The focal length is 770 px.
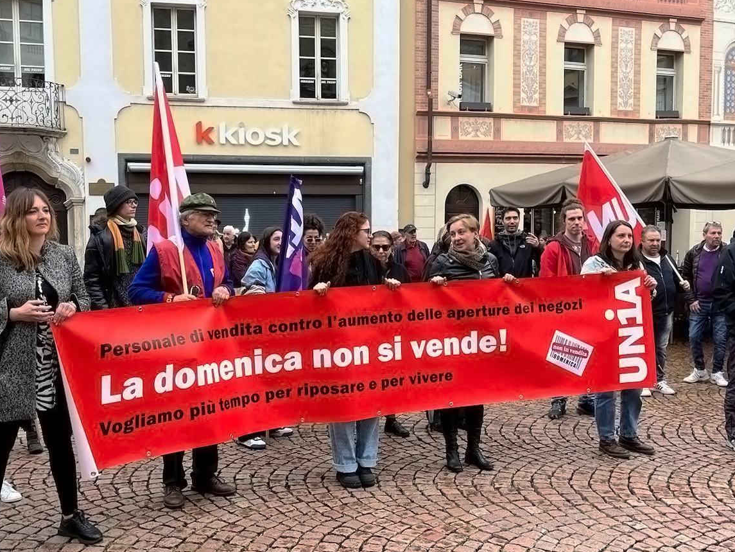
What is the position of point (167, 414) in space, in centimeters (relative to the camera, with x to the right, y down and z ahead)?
(-119, 82, 454)

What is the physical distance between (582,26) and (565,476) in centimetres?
1641

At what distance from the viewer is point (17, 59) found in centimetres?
1569

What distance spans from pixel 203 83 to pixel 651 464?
531 inches

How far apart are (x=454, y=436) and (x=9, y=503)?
304 centimetres

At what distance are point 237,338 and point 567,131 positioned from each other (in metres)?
16.2

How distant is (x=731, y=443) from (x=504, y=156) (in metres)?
13.6

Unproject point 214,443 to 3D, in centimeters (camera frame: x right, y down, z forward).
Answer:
(-95, 104, 477)

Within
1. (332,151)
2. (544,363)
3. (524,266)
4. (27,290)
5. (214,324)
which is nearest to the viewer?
(27,290)

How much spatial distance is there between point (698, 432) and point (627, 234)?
198 centimetres

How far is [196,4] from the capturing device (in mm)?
16522

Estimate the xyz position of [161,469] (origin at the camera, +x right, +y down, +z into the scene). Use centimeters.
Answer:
(-153, 144, 567)

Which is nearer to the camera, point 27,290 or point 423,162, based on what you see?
point 27,290

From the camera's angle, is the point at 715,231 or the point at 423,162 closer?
the point at 715,231

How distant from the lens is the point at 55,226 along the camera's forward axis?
4260 mm

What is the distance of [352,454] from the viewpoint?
529 cm

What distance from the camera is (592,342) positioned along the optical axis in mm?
5875

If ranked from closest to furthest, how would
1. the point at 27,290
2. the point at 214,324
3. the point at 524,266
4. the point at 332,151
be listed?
the point at 27,290 < the point at 214,324 < the point at 524,266 < the point at 332,151

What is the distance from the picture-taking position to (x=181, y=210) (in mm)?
5004

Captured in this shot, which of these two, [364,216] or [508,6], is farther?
[508,6]

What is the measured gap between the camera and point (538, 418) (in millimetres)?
7239

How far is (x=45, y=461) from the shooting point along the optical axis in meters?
5.83

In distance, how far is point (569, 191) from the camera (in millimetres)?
12419
